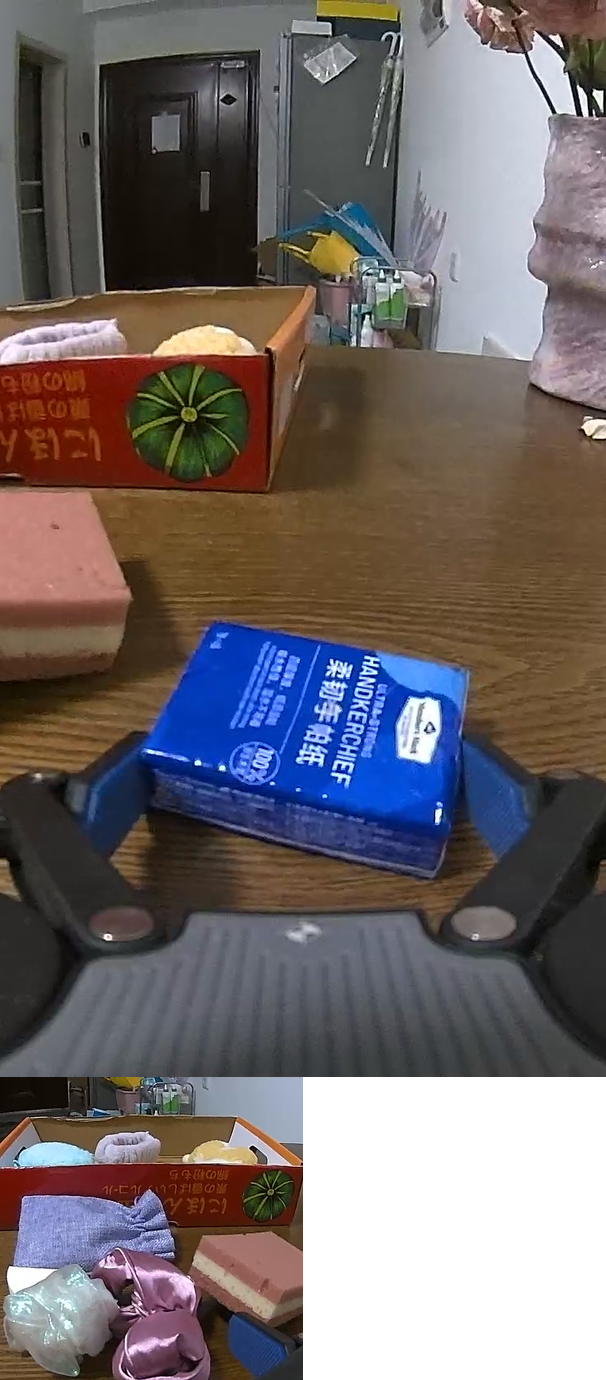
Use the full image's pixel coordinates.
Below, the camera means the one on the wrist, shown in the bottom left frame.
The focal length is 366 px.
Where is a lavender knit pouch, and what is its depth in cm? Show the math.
Location: (87, 1232)
Endpoints: (17, 1236), (170, 1228)
Size in pixels = sqrt((170 - 17)^2 + (1236 - 1228)^2) = 153 px
Actual size ≈ 13.4 cm
Distance from the camera = focal length * actual size / size in pixels = 366 * 13.4 / 153 = 32.1 cm
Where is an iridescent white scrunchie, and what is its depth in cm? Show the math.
Location: (57, 1320)
Endpoints: (19, 1290), (104, 1345)
Size in pixels = sqrt((104 - 19)^2 + (1345 - 1290)^2) = 101 px
Actual size ≈ 5.8 cm
Distance from the camera = focal length * actual size / size in pixels = 366 * 5.8 / 101 = 21.0 cm
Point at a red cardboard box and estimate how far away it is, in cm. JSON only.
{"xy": [75, 1181], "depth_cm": 34.1}
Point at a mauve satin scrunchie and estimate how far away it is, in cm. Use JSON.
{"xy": [160, 1330], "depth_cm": 17.8}
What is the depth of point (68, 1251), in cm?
28.8
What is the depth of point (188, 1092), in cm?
196.5
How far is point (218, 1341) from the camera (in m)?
0.23
